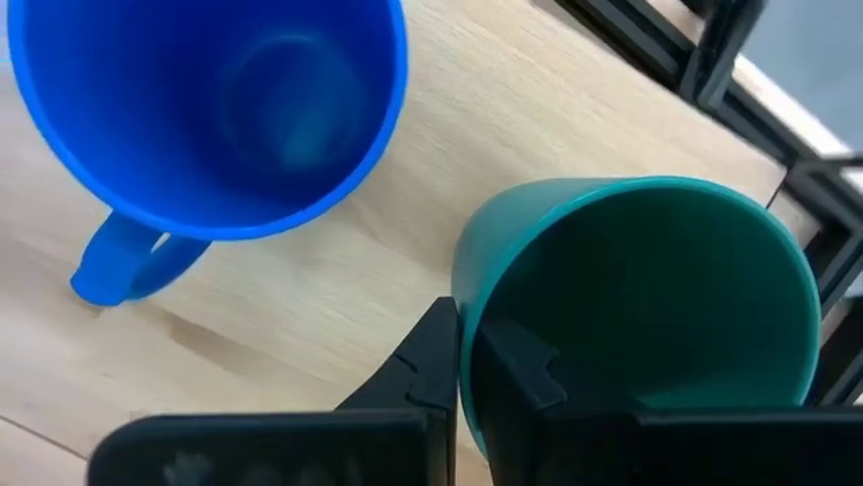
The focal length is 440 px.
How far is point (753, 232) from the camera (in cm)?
9.8
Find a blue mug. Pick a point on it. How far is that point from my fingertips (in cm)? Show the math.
Where the fingertips would meet: at (472, 316), depth: about 10.9 cm
Blue mug: at (213, 105), depth: about 17.9 cm
Forward = object depth - fingertip depth = 17.9 - 10.9 = 7.0 cm
Right of the fingertips: about -9.9 cm
Down from the fingertips: about -7.4 cm
Distance = sqrt(forward^2 + right^2 + down^2) = sqrt(7.0^2 + (-9.9)^2 + (-7.4)^2) = 14.2 cm
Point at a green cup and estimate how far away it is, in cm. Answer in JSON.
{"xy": [649, 270], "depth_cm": 13.9}
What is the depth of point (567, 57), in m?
0.197
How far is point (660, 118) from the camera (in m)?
0.206
